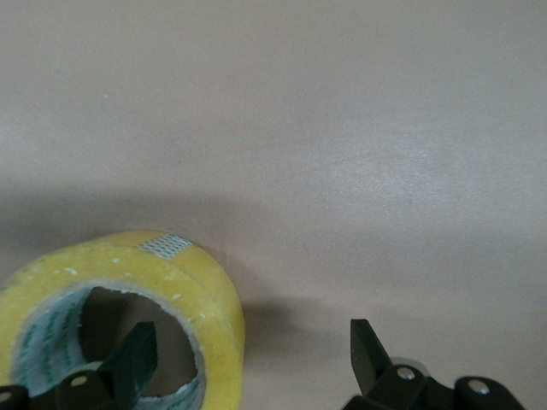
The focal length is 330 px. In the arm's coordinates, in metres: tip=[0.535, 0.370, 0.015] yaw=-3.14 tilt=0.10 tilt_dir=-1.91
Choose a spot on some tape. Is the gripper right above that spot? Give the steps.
Tape: pixel (156, 265)
Where the gripper would land: (254, 317)
Gap right in the image ≈ -0.037 m
Gap up in the image ≈ 0.037 m
Image right, in the arm's axes = (cos(yaw), sin(yaw)) = (cos(-3.14), sin(-3.14)) = (-1.000, -0.002)
Image up, in the arm's axes = (-sin(yaw), cos(yaw)) = (0.002, -1.000)
Move = gap right · image right + gap up · image up = -0.037 · (-1.000, -0.002) + 0.037 · (0.002, -1.000) = (0.037, -0.037) m
Goal = tip + move = (0.535, 0.370) + (0.037, -0.037) = (0.572, 0.333) m
Length of the move = √(0.037² + (-0.037)²) = 0.052 m
Lined up (within 0.02 m)? 0.052 ≥ 0.02, so no
